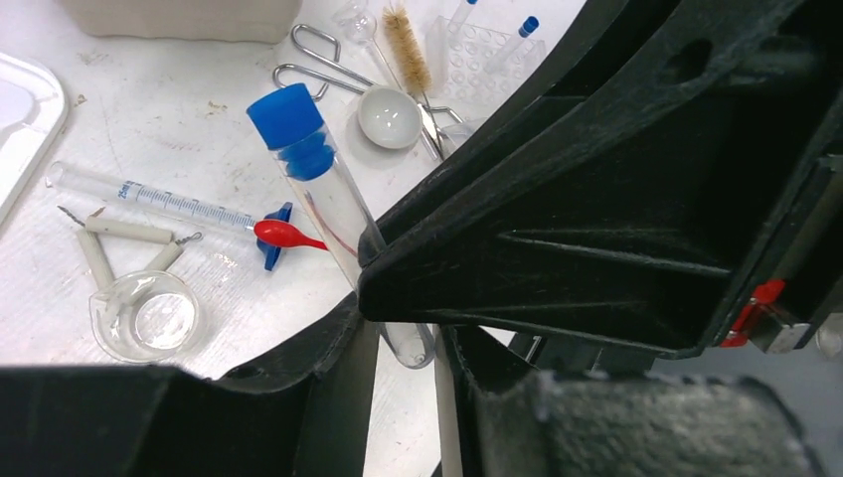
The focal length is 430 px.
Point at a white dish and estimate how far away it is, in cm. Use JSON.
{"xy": [388, 109], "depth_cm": 41.4}
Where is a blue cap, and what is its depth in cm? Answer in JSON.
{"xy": [531, 24], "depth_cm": 41.3}
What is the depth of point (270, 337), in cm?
35.1
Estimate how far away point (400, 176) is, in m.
0.42
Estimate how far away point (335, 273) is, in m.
0.38
